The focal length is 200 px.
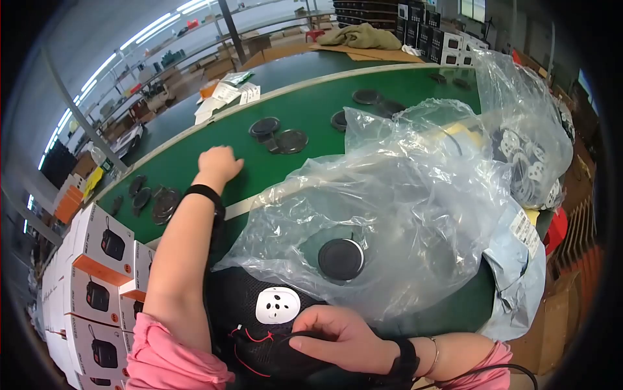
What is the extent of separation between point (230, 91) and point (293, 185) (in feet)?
2.012

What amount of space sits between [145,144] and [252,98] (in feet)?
1.966

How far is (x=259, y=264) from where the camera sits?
10.08 inches

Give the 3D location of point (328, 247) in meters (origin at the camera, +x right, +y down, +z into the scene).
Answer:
(0.037, 0.076, 0.303)

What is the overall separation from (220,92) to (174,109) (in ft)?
1.107

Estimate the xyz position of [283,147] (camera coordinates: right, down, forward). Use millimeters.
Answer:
(-50, -125, 483)

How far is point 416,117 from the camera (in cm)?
25.3

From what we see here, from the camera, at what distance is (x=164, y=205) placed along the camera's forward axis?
43.1 cm

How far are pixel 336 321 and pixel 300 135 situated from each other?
0.437 meters

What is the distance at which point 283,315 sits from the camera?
0.748 ft

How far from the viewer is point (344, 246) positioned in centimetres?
29.7

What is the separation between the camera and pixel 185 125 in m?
0.684

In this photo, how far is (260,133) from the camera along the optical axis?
0.510m

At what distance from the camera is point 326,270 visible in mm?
285

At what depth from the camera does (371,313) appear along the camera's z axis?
0.243m

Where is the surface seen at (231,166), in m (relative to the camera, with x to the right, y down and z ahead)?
(-0.135, -0.059, 0.353)
